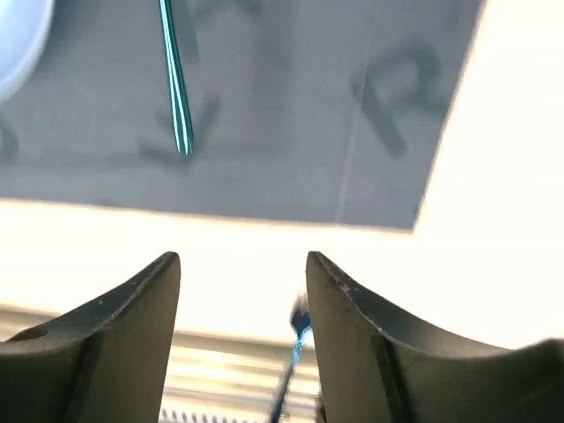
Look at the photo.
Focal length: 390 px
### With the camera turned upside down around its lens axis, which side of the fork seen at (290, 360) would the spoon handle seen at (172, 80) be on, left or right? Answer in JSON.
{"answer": "right"}

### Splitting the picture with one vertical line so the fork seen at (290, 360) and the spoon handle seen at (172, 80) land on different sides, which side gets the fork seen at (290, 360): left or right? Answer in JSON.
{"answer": "right"}

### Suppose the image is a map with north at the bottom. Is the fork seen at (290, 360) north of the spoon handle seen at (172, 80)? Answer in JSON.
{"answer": "yes"}

